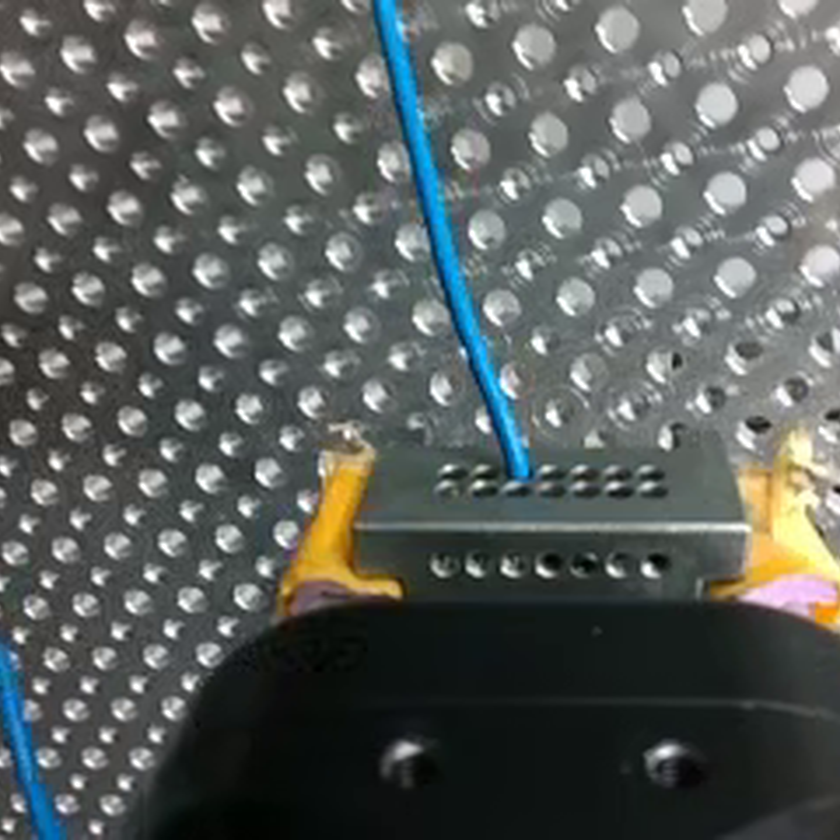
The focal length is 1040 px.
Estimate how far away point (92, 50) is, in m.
0.274
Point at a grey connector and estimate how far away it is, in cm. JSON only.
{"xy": [544, 533], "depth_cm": 11.3}
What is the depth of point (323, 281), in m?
0.283
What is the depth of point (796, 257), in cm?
24.9
